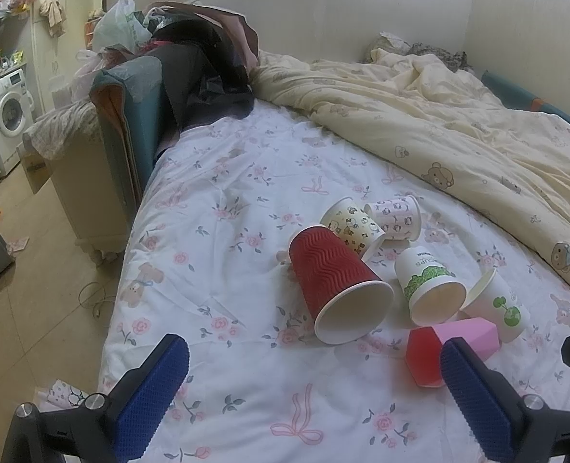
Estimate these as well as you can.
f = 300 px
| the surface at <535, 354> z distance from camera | 258mm |
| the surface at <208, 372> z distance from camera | 256mm |
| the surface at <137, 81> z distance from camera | 412mm |
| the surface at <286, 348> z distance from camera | 285mm |
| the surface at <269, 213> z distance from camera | 455mm |
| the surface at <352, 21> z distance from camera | 1259mm |
